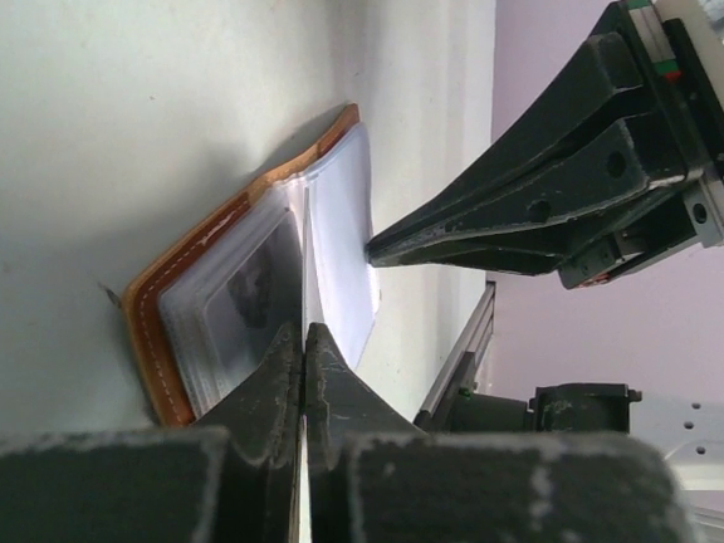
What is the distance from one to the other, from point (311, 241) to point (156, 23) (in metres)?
0.08

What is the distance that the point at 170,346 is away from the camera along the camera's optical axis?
124 mm

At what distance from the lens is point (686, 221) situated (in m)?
0.19

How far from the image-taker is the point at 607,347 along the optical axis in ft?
2.45

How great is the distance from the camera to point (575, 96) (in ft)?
0.58

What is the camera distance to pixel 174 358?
12.5cm

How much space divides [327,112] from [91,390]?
0.14 metres

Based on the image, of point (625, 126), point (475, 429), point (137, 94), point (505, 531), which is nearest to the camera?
point (505, 531)

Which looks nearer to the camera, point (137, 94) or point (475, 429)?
point (137, 94)

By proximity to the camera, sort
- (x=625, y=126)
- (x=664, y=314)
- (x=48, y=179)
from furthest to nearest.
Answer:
1. (x=664, y=314)
2. (x=625, y=126)
3. (x=48, y=179)

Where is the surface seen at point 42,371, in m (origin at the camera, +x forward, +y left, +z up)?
(0.099, 0.062, -0.019)

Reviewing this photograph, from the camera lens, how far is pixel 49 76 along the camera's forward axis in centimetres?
9.6

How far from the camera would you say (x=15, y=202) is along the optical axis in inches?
3.59

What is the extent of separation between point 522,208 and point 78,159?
0.15 metres

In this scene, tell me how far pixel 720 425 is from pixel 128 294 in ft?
1.41

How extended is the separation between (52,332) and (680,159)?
0.17 m

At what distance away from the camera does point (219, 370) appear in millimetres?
131

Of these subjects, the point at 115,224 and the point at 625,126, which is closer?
the point at 115,224

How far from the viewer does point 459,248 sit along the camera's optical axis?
23.5cm

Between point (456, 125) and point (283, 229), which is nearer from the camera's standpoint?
point (283, 229)

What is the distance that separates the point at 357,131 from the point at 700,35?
0.11m

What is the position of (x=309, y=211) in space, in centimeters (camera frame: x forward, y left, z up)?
(17.9, 1.8, 2.0)

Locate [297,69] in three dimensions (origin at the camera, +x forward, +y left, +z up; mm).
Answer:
(189, 23, 71)
